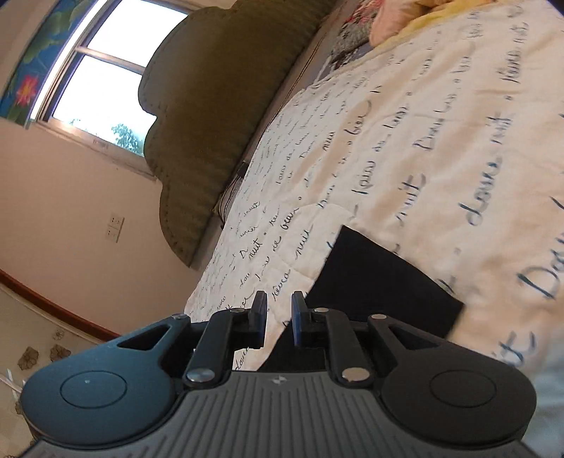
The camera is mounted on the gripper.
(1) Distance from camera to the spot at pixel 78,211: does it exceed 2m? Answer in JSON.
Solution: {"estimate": false}
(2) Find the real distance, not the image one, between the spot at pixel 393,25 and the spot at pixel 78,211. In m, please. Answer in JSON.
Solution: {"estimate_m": 1.76}
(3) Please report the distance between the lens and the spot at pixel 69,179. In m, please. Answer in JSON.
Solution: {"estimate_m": 1.21}
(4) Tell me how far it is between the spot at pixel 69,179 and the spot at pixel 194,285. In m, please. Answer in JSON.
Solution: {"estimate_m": 1.08}
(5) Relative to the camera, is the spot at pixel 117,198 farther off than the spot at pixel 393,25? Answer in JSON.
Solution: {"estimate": true}
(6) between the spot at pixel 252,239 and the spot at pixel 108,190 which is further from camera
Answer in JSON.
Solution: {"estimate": "spot at pixel 108,190"}
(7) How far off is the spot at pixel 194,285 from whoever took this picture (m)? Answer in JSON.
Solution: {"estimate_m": 1.59}
